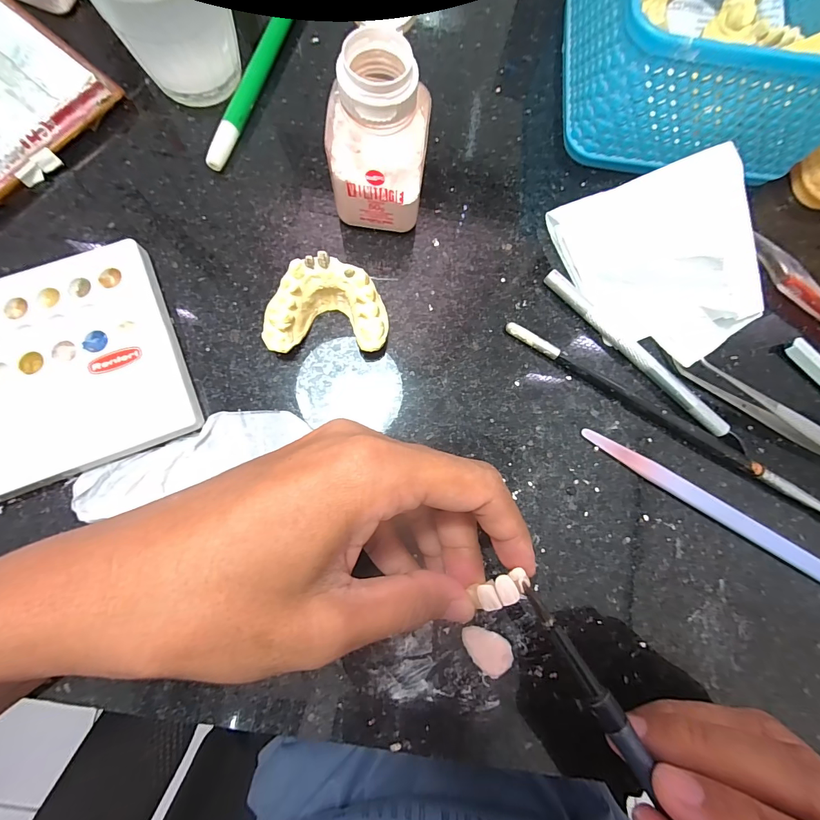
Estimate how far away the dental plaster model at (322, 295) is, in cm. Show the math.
Edge pixels: (263, 315), (388, 315)
True size parallel to the image plane ≈ 5.7 cm
Size in the image = 388 - 263 = 125 px
Focal length ≈ 370 px
Distance from the camera = focal length · true size / size in the image = 370 · 5.7 / 125 = 16.9 cm
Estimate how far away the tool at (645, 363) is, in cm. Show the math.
Edge pixels: (547, 274), (748, 455)
True size parallel to the image plane ≈ 13.5 cm
Size in the image = √((748 - 547)² + (455 - 274)²) = 270 px
Distance from the camera = focal length · true size / size in the image = 370 · 13.5 / 270 = 18.5 cm
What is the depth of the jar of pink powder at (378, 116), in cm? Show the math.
Edge pixels: (388, 25), (363, 227)
True size parallel to the image plane ≈ 8.9 cm
Size in the image = √((388 - 363)² + (227 - 25)²) = 204 px
Distance from the camera = focal length · true size / size in the image = 370 · 8.9 / 204 = 16.1 cm
